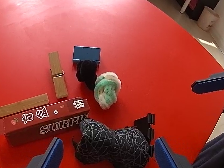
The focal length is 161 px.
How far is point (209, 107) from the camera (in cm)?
19.6
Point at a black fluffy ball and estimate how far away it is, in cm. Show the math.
Pixel: (86, 73)
Opposite edges: (76, 72), (97, 77)
Size in the image = sqrt((97 - 76)**2 + (77 - 72)**2) = 22 px
Actual size ~ 2.2 cm
Distance from the camera = focal length * actual size / size in the image = 161 * 2.2 / 22 = 16.1 cm
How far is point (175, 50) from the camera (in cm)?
24.0
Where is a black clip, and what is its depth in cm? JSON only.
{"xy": [146, 124], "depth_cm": 14.1}
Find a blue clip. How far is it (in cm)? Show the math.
Pixel: (86, 52)
Opposite edges: (72, 55), (99, 57)
Size in the image = sqrt((99 - 72)**2 + (57 - 55)**2) = 27 px
Actual size ~ 3.2 cm
Distance from the camera = focal length * actual size / size in the image = 161 * 3.2 / 27 = 19.1 cm
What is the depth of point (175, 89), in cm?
19.6
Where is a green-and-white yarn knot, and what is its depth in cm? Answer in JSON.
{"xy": [107, 88], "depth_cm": 15.5}
